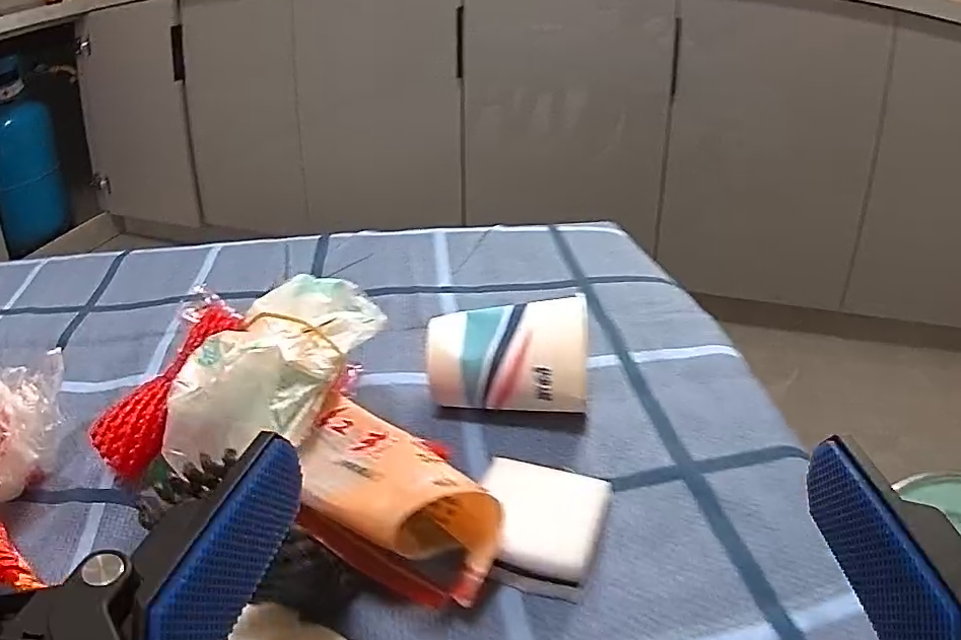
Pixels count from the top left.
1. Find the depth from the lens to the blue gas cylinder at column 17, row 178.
Approximately 53.0 inches
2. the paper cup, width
Approximately 2.2 inches
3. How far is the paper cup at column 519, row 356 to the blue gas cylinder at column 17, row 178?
Approximately 74.8 inches
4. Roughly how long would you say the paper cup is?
Approximately 3.4 inches
